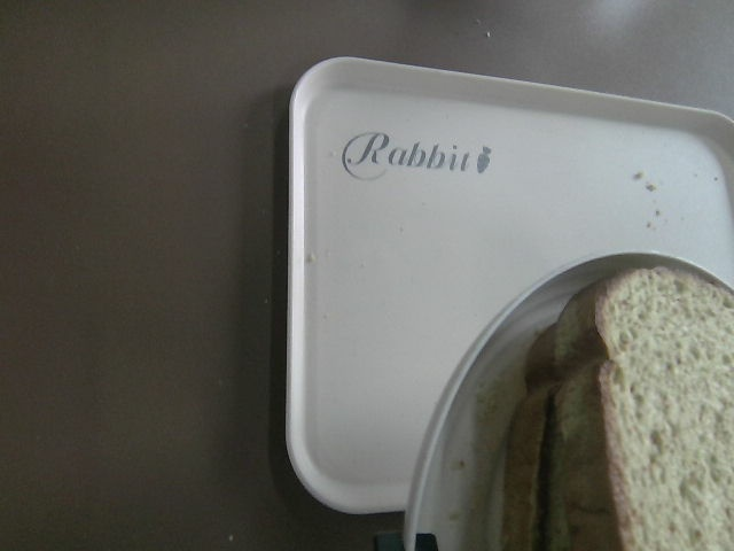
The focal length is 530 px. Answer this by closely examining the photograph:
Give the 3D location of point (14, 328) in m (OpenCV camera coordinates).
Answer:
(-0.151, 0.021, 0.227)

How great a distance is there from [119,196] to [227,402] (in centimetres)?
10.9

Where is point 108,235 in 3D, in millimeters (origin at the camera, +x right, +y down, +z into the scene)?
(-120, -20, 246)

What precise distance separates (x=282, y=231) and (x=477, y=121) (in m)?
0.135

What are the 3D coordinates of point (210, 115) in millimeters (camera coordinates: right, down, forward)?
(-80, -84, 273)

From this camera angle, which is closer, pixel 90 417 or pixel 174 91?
pixel 90 417

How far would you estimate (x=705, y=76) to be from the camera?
1.234 ft

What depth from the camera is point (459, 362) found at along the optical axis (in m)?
0.274

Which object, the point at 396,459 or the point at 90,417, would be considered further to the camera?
the point at 396,459

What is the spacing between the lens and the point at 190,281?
251 mm

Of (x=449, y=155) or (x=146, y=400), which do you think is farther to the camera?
(x=449, y=155)

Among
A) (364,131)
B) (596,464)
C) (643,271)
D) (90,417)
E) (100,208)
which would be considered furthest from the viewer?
(364,131)

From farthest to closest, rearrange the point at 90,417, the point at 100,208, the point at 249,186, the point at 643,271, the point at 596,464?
the point at 249,186, the point at 100,208, the point at 90,417, the point at 643,271, the point at 596,464

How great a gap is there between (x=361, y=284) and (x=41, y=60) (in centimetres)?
19.0

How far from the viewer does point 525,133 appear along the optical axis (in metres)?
0.321

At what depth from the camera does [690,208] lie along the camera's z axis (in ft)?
1.117

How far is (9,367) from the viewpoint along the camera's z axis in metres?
0.223

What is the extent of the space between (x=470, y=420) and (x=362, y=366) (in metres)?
0.089

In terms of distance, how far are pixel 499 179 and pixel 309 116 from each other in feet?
0.373

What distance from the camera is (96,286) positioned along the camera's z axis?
24.0 centimetres

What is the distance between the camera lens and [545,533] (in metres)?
0.159

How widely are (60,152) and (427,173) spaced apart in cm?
18.3

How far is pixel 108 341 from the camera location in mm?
236
